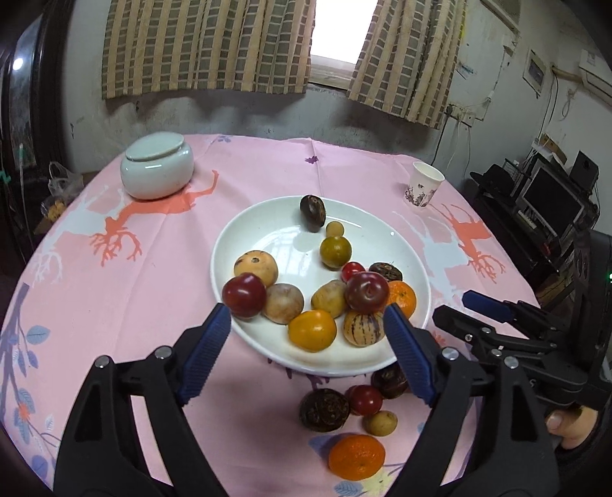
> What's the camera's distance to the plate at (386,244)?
32.7cm
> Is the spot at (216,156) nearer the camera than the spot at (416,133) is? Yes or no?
yes
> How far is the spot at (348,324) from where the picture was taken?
20.4cm
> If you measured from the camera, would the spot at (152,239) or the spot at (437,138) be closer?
the spot at (152,239)
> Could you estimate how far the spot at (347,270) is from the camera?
25.6cm
